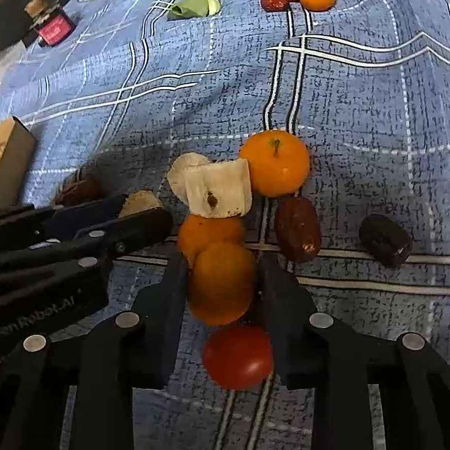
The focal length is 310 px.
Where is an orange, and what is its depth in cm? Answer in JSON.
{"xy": [278, 158], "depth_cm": 14.5}
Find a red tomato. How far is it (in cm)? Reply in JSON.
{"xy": [236, 356], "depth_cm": 10.9}
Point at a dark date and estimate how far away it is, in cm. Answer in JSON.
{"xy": [382, 236], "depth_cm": 12.1}
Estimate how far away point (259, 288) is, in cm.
11.5
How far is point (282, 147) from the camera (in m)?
0.147
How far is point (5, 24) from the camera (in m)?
0.922
